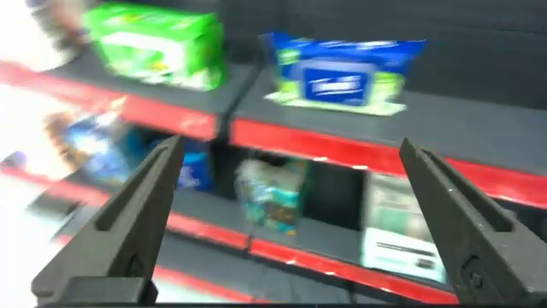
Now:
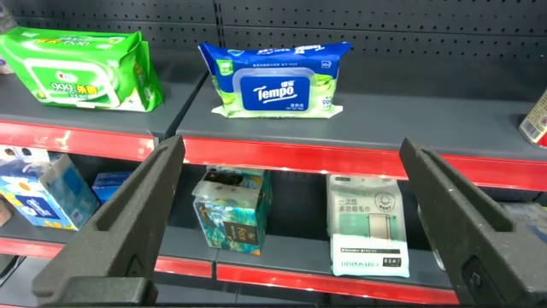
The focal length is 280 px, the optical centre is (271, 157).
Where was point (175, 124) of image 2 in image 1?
[233, 105]
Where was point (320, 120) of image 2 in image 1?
[379, 117]
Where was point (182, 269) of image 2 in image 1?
[220, 237]
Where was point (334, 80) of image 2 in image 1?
[400, 79]
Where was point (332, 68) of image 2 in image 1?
[398, 66]
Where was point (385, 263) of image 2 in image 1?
[419, 264]
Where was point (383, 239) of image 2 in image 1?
[418, 240]
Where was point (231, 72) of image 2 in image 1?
[291, 62]
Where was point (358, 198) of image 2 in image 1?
[399, 196]
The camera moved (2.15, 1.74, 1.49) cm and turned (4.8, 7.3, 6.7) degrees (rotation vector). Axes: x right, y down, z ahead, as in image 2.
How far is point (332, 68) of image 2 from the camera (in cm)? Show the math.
In image 1: (398, 66)
Lens distortion: small
With the camera's turn undone = (398, 66) rotated by (-4.8, -7.3, -6.7) degrees = (346, 84)
Disparity in y = 84 - 68 = 16 px
Pixels from centre = 84 - 157 = -73 px
Depth = (focal length × move down - pixels from centre × move ahead) / disparity = (280 × 1.74 - (-73) × 1.49) / 16 = (487.2 - (-108.77)) / 16 = 595.97 / 16 = 37.2 cm
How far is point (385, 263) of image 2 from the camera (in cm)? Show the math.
In image 1: (419, 264)
Lens distortion: small
With the camera's turn undone = (419, 264) rotated by (-4.8, -7.3, -6.7) degrees = (392, 269)
Disparity in x = 392 - 385 = 7 px, too small to triangulate
Estimated depth ≈ 64.4 cm
